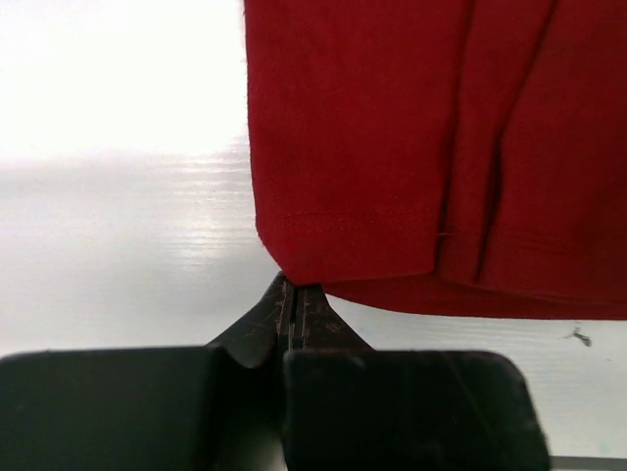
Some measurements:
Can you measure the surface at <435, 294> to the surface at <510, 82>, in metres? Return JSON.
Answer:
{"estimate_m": 0.088}
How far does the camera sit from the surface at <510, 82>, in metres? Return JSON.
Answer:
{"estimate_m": 0.144}
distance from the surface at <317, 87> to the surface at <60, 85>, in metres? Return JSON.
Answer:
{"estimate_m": 0.119}
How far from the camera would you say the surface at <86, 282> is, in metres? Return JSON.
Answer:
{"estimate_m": 0.196}
